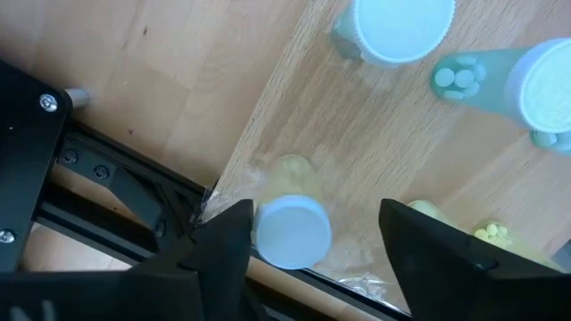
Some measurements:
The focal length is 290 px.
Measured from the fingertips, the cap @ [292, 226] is 1.3 centimetres away.
